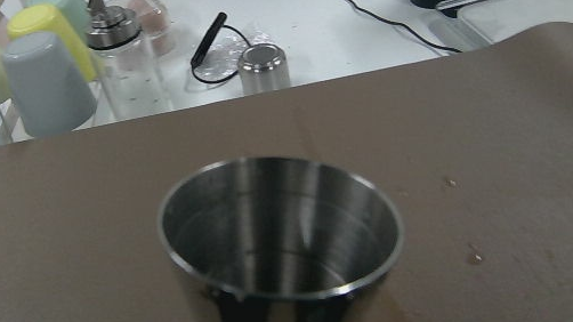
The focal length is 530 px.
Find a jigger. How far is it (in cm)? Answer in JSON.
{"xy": [283, 246], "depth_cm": 21.9}
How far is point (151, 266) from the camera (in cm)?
32.5
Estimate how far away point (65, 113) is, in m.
0.497
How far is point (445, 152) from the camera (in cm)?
35.6
